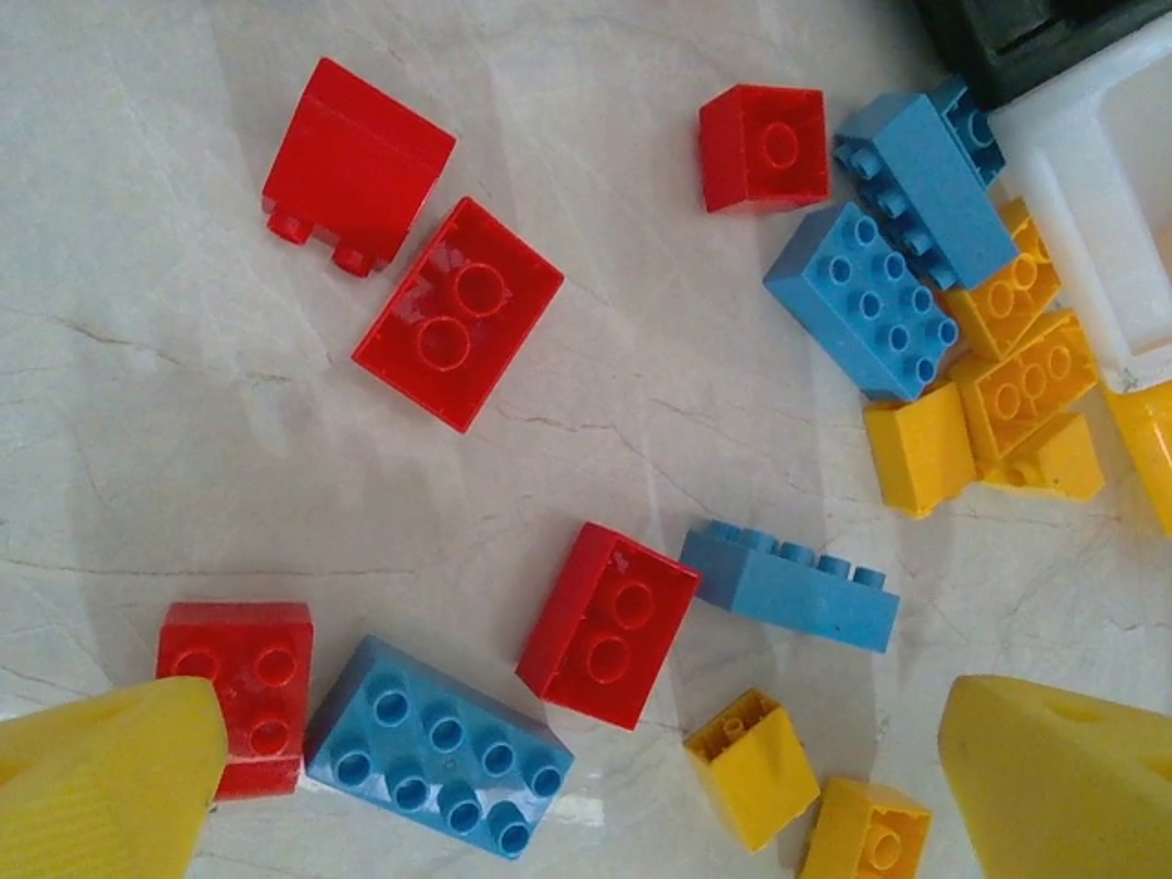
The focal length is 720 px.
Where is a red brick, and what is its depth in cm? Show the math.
Pixel: (605, 623)
Edge pixels: (569, 710), (642, 546)
Span in the image = √((642 − 569)² + (710 − 546)²) = 180 px
Real span ≈ 4.8 cm
Distance = focal length × real span / span in the image = 720 × 4.8 / 180 = 19.2 cm
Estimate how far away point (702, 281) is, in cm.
22.5
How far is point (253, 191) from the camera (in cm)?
17.2
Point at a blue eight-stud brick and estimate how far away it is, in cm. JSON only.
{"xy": [440, 748], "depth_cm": 17.5}
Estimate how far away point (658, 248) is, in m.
0.218
